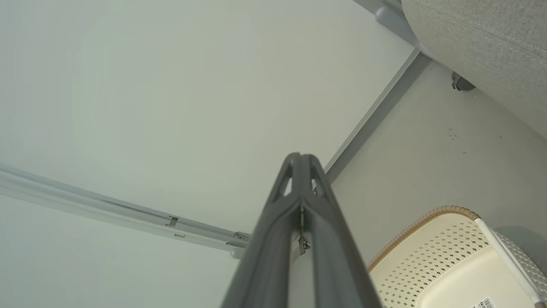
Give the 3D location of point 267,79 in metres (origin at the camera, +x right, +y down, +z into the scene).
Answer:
(-0.018, -0.215, 0.777)

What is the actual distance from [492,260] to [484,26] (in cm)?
40.4

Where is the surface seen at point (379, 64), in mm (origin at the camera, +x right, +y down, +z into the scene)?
(306, -257, 750)

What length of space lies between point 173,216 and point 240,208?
0.846 ft

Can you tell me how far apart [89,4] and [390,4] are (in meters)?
0.75

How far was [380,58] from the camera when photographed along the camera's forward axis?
0.74 m

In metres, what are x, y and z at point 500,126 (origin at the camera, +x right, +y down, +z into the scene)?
(0.458, -0.054, 0.506)

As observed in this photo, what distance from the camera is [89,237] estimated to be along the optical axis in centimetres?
85.5

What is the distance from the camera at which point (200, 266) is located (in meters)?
0.96

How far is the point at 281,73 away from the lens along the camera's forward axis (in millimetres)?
767

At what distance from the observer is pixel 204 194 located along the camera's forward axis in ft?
3.38

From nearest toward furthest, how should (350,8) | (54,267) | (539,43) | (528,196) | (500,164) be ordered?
(539,43) → (528,196) → (500,164) → (350,8) → (54,267)

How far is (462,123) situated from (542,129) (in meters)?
0.40

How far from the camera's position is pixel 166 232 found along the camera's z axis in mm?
983

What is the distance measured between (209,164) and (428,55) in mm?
754

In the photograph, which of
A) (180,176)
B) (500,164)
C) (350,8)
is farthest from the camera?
(180,176)

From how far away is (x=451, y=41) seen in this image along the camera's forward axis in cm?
30.5

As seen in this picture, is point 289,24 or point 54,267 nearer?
point 289,24

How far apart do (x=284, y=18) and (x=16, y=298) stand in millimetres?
1032

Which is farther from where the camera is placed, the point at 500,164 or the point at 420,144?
the point at 420,144

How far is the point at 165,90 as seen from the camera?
0.79m

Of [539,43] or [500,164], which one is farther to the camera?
[500,164]

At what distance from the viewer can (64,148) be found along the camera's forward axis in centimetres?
89.0
